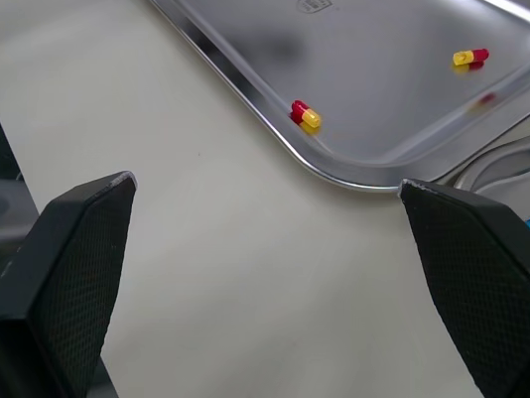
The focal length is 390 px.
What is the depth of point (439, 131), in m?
0.204
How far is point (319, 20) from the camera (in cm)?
27.1
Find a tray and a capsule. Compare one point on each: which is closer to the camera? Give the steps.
Tray: at (345, 18), depth ~ 26.9 cm
Capsule: at (463, 58), depth ~ 22.6 cm
Comparison: 22.6 < 26.9
Answer: capsule
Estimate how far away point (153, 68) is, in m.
0.265
